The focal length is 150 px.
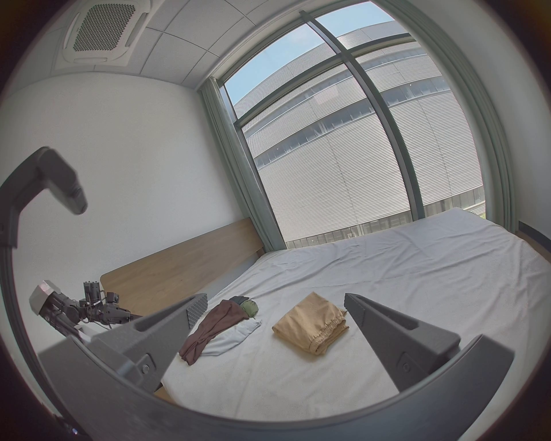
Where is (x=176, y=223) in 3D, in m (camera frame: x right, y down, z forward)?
(-0.817, 0.020, 1.087)

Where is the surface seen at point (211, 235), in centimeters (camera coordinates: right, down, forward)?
(-57.6, 13.1, 127.7)

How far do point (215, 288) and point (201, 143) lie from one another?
1.566 m

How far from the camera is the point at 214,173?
61.83 inches

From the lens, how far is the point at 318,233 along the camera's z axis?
1.509m

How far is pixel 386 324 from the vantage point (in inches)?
1.95

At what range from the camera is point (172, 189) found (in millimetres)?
1128

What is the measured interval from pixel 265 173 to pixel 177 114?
127.7 cm

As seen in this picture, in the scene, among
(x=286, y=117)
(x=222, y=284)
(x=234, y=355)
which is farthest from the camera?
(x=286, y=117)

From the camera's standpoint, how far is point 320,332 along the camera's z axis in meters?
0.412

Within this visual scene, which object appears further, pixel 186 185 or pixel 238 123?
pixel 238 123

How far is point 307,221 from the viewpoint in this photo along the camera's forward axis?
1536 mm

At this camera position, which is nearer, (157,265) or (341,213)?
(157,265)

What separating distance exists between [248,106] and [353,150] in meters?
1.348

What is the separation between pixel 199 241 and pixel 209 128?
58.67 inches

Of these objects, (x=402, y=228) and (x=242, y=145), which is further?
(x=242, y=145)

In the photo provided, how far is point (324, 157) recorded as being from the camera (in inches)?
51.81

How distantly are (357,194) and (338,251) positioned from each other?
571 mm

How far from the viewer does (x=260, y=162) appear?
167.5cm

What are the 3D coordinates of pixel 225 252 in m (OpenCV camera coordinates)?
(-0.468, 0.291, 1.333)

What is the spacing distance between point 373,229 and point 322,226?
1.645ft

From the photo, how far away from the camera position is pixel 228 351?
487mm

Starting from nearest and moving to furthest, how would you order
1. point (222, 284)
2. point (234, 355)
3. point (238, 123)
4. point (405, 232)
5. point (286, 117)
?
1. point (234, 355)
2. point (405, 232)
3. point (222, 284)
4. point (286, 117)
5. point (238, 123)
